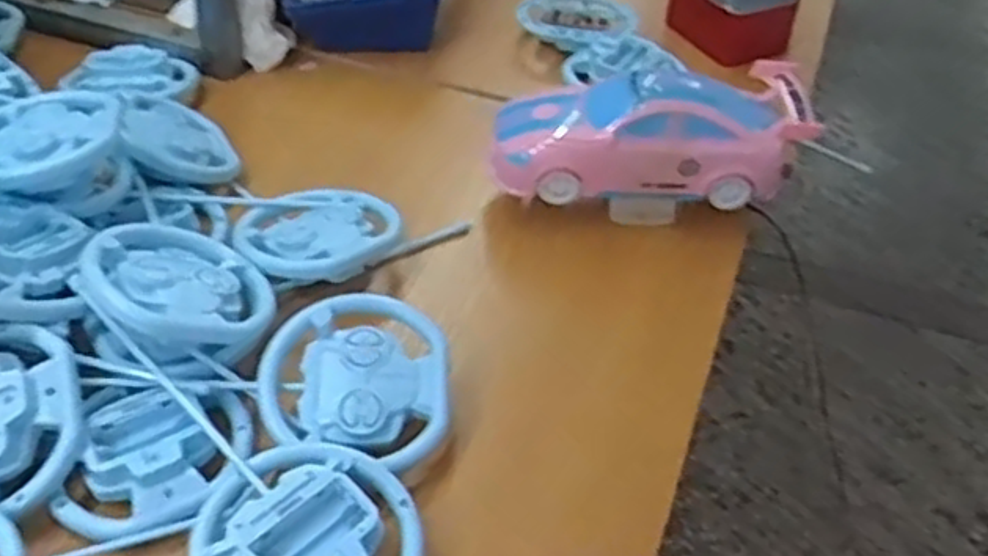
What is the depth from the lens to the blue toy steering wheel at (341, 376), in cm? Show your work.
Edge pixels: (255, 387), (449, 387)
Actual size parallel to the image plane ≈ 10.6 cm
Apparent size = 449 − 255 = 194 px
Focal length ≈ 970 px
Depth = focal length × actual size ÷ apparent size = 970 × 10.6 ÷ 194 = 53.0 cm
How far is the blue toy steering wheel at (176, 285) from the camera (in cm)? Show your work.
Edge pixels: (86, 245), (265, 334)
Actual size parallel to the image plane ≈ 11.3 cm
Apparent size = √((265 − 86)² + (334 − 245)²) = 200 px
Depth = focal length × actual size ÷ apparent size = 970 × 11.3 ÷ 200 = 54.8 cm
